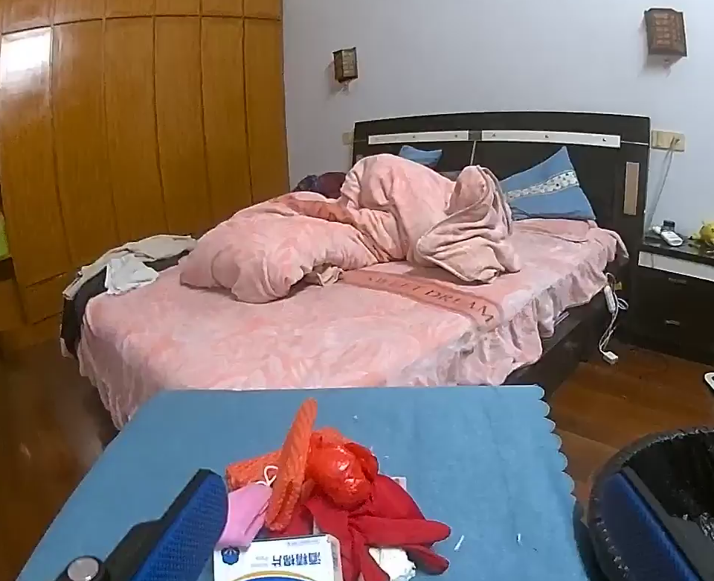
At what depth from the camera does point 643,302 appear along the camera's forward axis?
5.501ft

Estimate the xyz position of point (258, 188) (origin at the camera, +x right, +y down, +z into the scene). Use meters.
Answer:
(-0.821, -0.846, 3.678)

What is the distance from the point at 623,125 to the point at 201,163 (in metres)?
2.83

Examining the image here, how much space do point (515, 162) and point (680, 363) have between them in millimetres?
1336

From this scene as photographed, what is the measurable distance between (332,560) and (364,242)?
1.24m

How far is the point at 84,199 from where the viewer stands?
265.7cm

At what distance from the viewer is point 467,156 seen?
98.97 inches

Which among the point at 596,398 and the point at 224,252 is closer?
the point at 224,252

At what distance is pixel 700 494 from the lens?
0.41 meters

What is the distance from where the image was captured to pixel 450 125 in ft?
8.45

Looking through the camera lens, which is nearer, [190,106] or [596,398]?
[596,398]

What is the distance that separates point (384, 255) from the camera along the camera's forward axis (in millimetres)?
1489

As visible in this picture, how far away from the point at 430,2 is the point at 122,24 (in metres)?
2.08

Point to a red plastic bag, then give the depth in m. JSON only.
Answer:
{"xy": [345, 471], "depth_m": 0.341}

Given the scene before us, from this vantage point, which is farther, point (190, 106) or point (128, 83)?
point (190, 106)

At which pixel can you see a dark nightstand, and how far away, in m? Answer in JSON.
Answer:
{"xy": [686, 285], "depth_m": 1.519}

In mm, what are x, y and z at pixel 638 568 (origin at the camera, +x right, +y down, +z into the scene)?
(58, 57, 69)

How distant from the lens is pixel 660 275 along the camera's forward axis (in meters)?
1.60

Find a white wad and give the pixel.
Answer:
(390,568)

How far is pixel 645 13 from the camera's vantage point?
159.0cm
